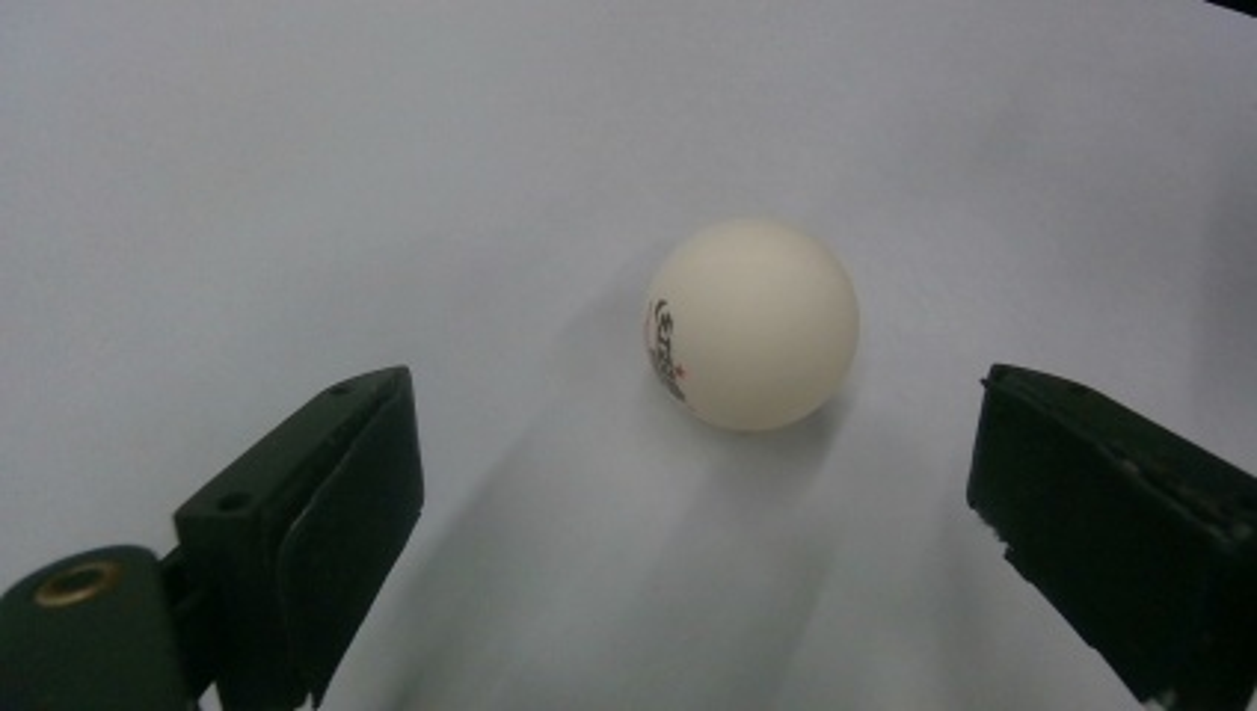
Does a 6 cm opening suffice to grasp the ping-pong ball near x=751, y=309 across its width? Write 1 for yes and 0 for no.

1

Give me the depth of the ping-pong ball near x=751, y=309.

Approx. 10.6 cm.

